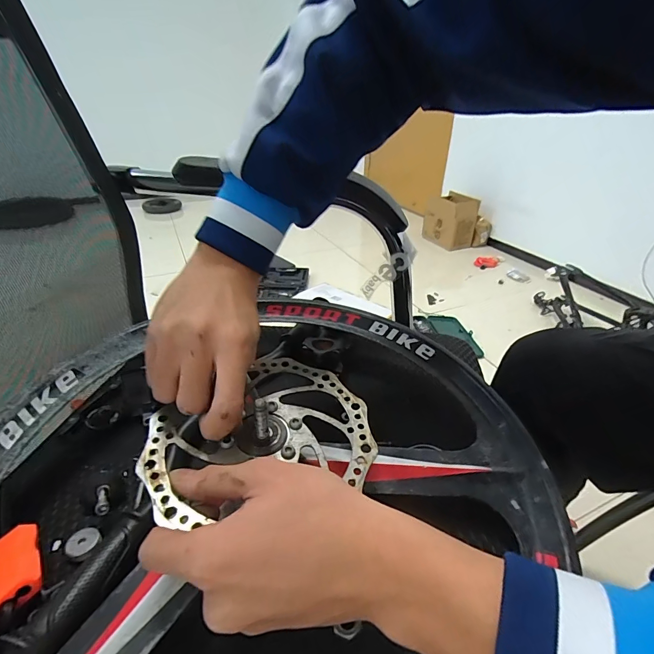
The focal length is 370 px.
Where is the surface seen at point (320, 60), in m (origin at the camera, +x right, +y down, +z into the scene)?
(-0.005, -0.190, 0.267)

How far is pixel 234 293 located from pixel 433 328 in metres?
1.15

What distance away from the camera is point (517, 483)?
0.28 metres

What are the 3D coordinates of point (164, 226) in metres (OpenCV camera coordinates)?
(-0.924, -0.569, 2.113)

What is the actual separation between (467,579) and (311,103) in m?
0.31

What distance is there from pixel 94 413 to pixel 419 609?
0.34m

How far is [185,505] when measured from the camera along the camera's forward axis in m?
0.21

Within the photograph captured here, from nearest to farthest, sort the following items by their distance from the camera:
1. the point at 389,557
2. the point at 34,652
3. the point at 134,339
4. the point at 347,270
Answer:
the point at 389,557 → the point at 34,652 → the point at 134,339 → the point at 347,270

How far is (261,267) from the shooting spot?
0.972 feet

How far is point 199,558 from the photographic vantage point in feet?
0.55

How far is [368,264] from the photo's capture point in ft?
6.60

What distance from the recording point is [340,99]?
285 mm

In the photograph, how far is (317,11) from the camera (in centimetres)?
26.8

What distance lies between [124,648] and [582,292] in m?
1.82

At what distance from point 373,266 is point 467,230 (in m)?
0.54

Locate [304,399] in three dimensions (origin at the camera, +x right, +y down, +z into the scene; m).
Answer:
(-0.018, 0.056, 0.286)

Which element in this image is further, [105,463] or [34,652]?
[105,463]

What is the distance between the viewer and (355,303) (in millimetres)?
1342

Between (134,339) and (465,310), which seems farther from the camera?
(465,310)

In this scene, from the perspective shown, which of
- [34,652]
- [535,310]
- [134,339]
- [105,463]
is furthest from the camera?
[535,310]

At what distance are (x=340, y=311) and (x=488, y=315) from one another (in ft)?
3.88

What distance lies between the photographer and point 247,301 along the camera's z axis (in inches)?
10.63

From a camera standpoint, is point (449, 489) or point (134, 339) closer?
point (449, 489)
